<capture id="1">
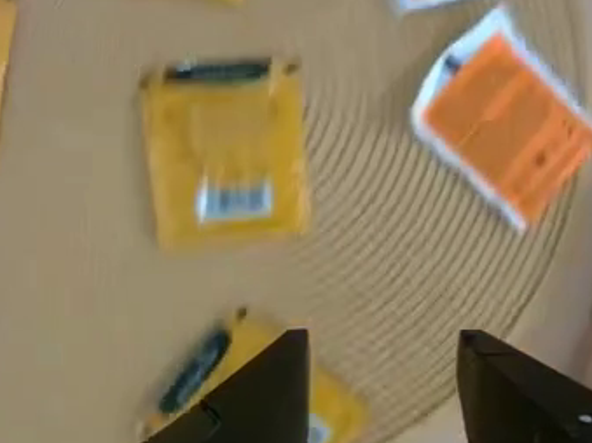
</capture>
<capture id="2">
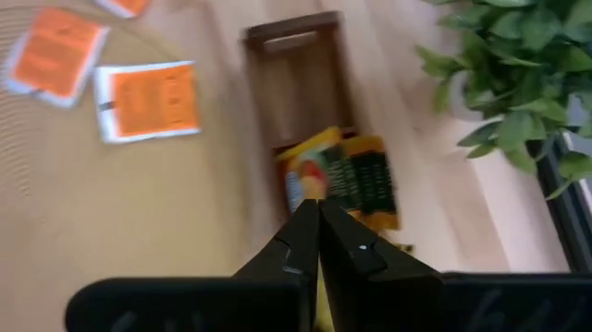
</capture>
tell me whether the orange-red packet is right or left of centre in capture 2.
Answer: left
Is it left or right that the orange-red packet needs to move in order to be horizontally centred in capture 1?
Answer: left
